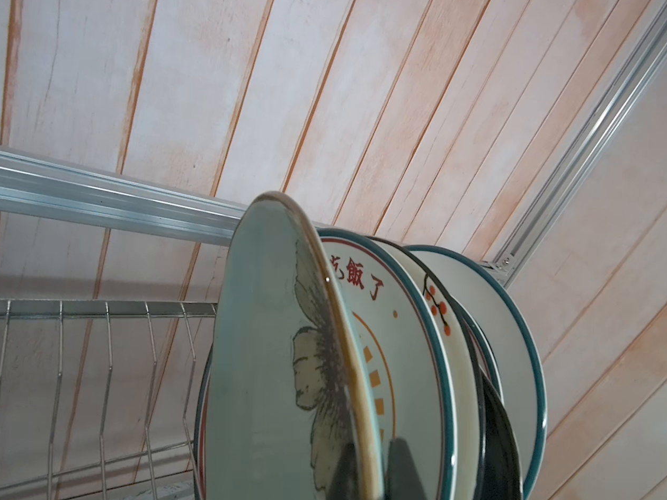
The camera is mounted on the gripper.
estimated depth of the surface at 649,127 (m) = 0.467
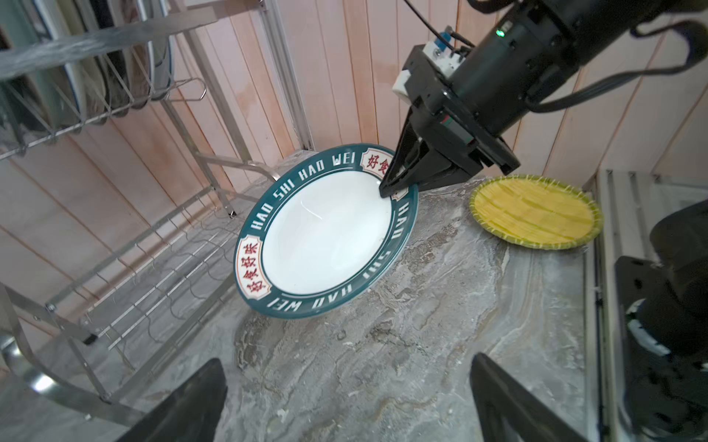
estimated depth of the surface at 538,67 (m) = 0.144
